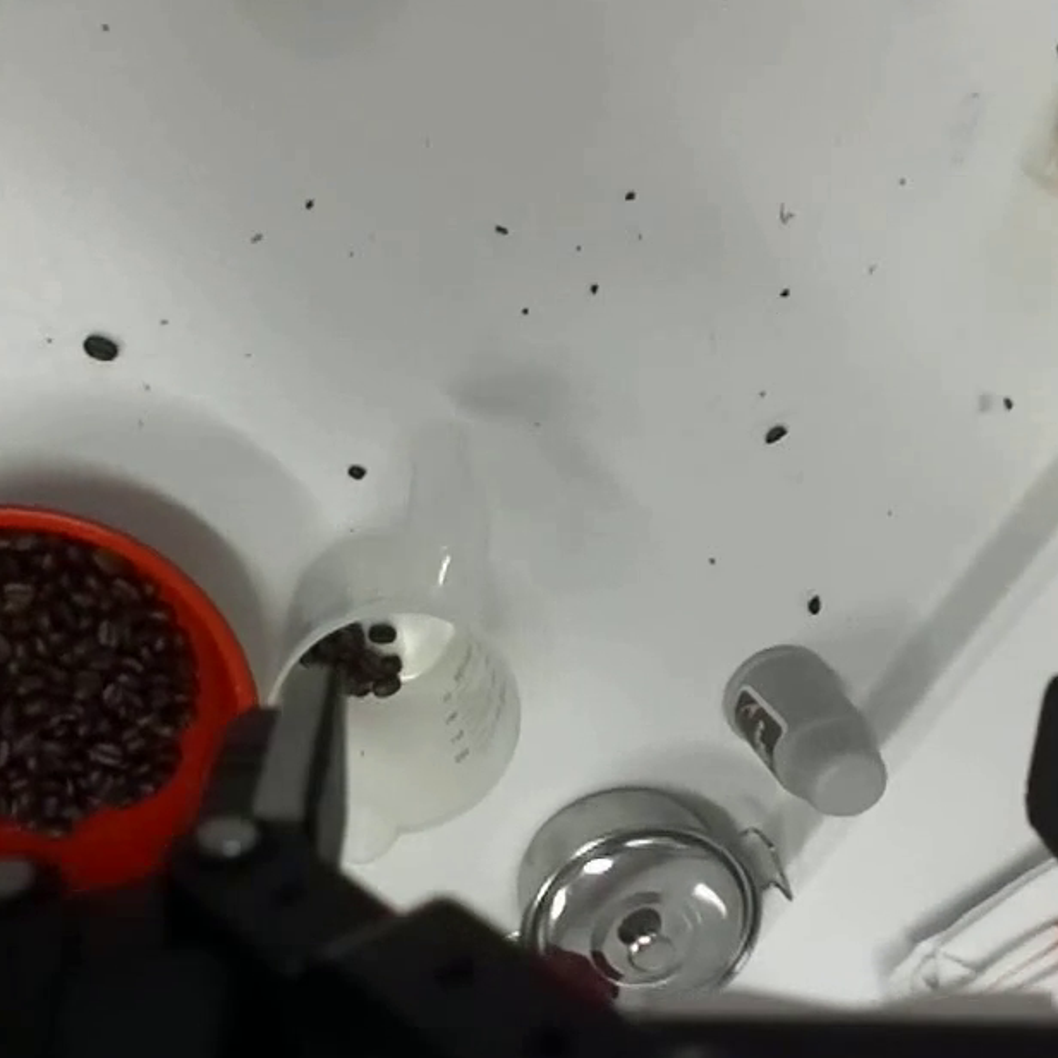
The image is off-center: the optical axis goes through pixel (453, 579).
Output the position of the jug relative to the camera: x, y, z in inches, axes x right, y up, z backward. (-0.3, -2.5, -19.6)
so where's the grey shaker relative to the camera? x, y, z please, in inches, axes x right, y up, z backward. (5.1, -2.2, -17.8)
